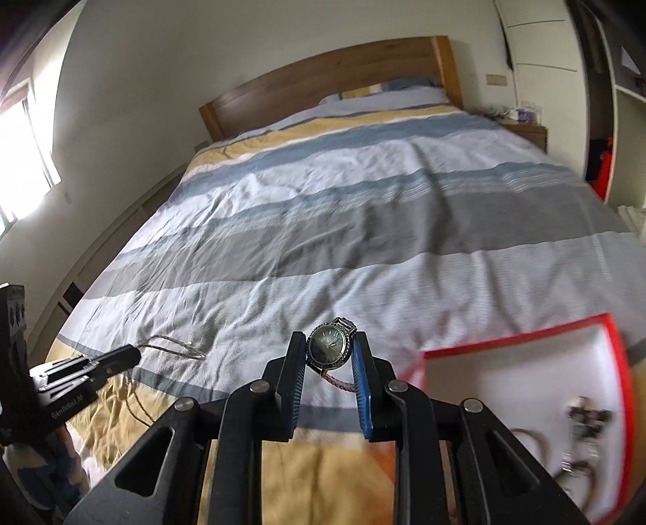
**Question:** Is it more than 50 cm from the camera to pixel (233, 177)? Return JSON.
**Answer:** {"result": true}

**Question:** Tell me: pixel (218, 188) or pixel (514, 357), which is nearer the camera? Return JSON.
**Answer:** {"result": "pixel (514, 357)"}

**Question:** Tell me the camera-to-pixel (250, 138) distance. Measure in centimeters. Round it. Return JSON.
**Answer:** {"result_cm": 129}

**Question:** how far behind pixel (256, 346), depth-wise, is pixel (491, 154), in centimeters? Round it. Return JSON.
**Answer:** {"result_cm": 18}

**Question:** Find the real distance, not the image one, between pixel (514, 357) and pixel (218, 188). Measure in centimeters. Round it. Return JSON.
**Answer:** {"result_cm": 105}

